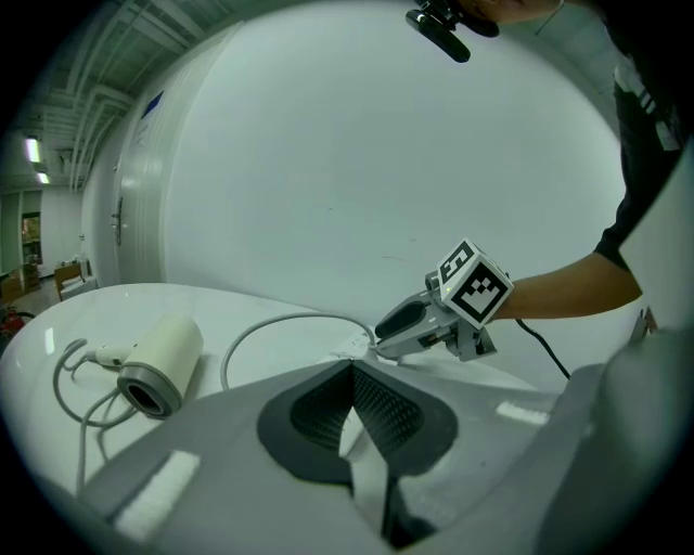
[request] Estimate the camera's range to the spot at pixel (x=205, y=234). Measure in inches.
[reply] approx. 15.7 in
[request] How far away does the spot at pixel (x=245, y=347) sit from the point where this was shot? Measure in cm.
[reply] approx. 22.4 cm
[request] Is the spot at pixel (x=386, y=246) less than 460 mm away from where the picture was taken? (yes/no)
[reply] yes
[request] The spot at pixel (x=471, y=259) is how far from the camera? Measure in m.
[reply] approx. 0.150 m
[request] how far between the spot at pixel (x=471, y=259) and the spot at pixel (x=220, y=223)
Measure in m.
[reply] approx. 0.566 m
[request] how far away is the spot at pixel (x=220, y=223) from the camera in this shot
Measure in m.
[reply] approx. 0.386 m
